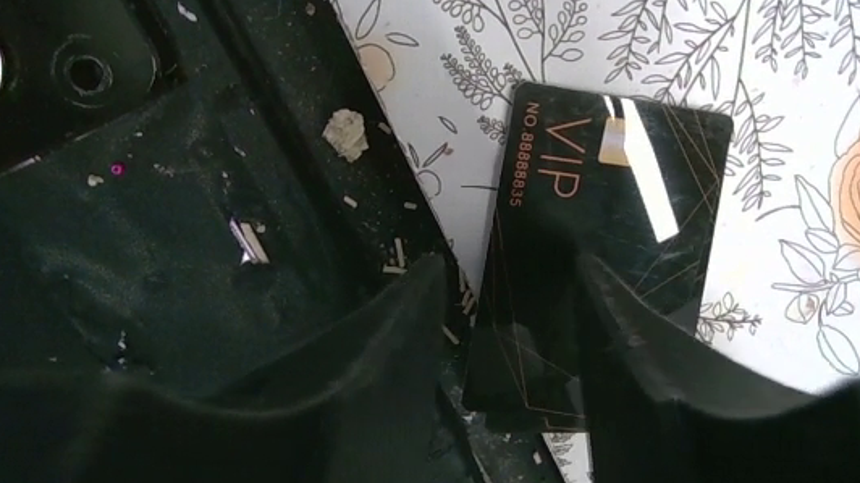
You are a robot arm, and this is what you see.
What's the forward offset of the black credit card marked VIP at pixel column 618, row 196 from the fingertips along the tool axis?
16 mm
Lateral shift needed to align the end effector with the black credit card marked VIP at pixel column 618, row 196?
Right 27 mm
